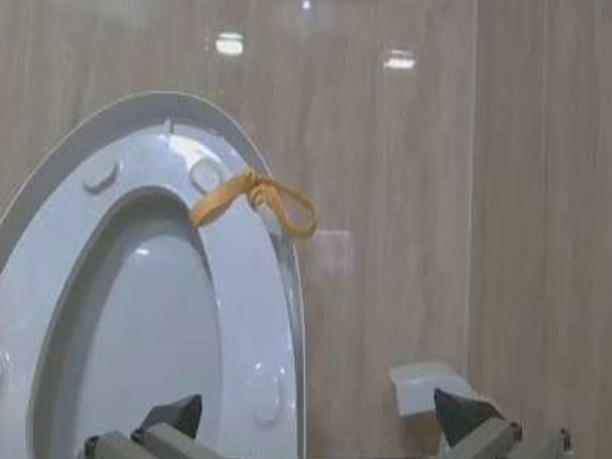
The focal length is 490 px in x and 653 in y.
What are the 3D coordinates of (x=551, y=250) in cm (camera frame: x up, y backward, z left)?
(-1.9, -58.2, -29.5)

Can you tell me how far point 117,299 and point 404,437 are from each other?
0.499m

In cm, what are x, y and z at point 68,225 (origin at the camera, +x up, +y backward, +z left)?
(0.4, -57.4, 28.4)

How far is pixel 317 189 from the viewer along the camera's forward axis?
2.827ft

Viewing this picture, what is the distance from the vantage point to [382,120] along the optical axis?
0.875 meters

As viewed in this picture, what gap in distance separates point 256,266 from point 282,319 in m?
0.056

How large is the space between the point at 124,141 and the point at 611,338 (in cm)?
56.9

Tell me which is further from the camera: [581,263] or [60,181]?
[60,181]

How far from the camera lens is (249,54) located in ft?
2.896

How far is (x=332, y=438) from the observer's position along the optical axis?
814 mm

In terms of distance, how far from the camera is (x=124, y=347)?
1.904 ft

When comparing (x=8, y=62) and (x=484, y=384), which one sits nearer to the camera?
(x=484, y=384)

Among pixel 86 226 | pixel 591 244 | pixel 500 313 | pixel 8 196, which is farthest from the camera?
pixel 8 196

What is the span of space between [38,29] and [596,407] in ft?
3.144

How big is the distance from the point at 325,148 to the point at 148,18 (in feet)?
1.196

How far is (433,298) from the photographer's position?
84.0 cm

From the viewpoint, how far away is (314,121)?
874 millimetres

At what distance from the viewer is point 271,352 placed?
0.515m

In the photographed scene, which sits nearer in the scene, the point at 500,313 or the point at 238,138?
the point at 238,138

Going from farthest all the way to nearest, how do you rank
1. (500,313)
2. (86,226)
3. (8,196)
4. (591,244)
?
(8,196)
(500,313)
(86,226)
(591,244)

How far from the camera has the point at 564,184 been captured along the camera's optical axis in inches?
22.14

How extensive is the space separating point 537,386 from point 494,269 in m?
0.185

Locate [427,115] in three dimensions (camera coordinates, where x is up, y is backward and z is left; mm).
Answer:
(152, -875, -216)
